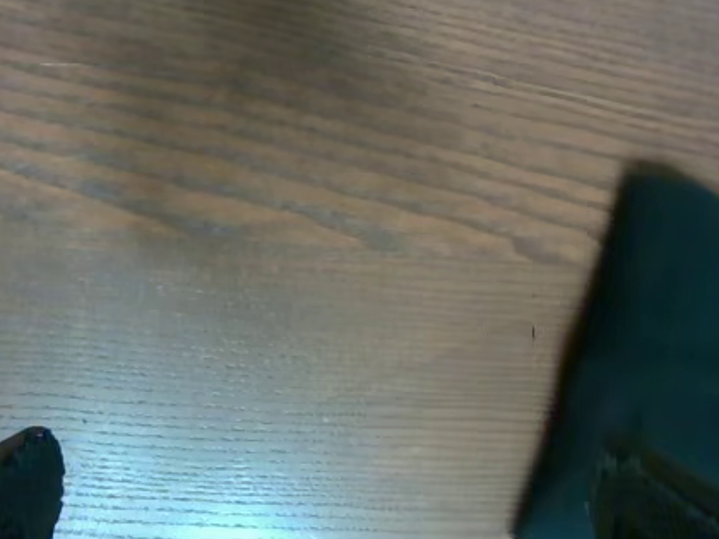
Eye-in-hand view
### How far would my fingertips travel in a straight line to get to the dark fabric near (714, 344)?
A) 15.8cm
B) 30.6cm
B

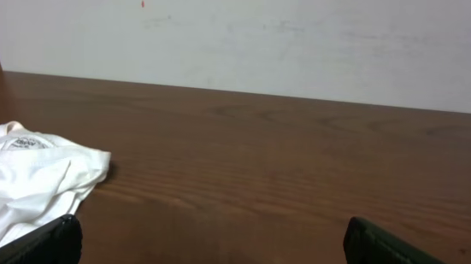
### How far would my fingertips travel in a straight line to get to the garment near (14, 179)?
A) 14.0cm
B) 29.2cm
B

